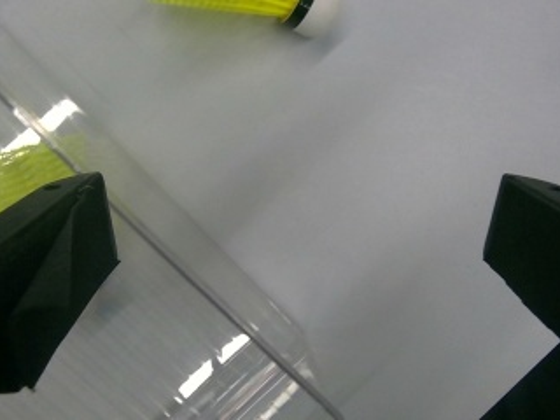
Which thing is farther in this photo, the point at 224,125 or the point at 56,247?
the point at 224,125

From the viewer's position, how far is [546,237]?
7.3 cm

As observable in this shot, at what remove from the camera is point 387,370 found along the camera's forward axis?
0.210 m

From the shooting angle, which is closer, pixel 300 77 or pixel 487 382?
pixel 300 77

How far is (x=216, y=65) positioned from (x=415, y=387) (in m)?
0.204

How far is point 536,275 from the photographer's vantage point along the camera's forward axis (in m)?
0.076

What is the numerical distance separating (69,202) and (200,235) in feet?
0.393

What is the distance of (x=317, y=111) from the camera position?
0.627 ft

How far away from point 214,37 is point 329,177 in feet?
0.292

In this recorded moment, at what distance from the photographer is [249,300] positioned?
19.8 centimetres

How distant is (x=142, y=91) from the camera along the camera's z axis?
0.595 ft

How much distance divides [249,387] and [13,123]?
176 mm

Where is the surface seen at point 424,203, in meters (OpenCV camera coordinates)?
(0.078, -0.003, 0.203)

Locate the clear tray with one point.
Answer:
[175, 254]

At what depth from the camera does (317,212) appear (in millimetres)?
197

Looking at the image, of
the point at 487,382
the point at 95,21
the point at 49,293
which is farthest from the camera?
the point at 487,382

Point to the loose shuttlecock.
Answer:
(263, 7)

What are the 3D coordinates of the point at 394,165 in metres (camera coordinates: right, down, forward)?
(0.060, -0.023, 0.199)

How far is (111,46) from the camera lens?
178mm
